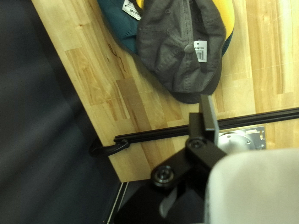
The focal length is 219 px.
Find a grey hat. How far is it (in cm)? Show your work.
Pixel: (177, 53)
Edges: (137, 51), (221, 51)
Span in pixels = 221 − 137 = 84 px
True span ≈ 14.9 cm
Distance from the camera = focal length × true span / span in pixels = 219 × 14.9 / 84 = 38.8 cm
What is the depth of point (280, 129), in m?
0.57
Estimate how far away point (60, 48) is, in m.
0.50
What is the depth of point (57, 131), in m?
0.59
